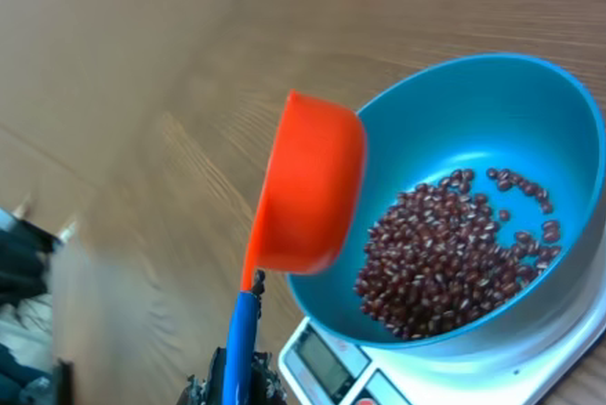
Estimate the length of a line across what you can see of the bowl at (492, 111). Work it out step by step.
True span ~ 15.7 cm
Edges: (406, 348), (530, 56)
Apparent span = sqrt((530 - 406)**2 + (348 - 56)**2) = 317 px
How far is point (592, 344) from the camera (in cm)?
23.0
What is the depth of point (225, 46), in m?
0.856
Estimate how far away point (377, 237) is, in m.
0.302
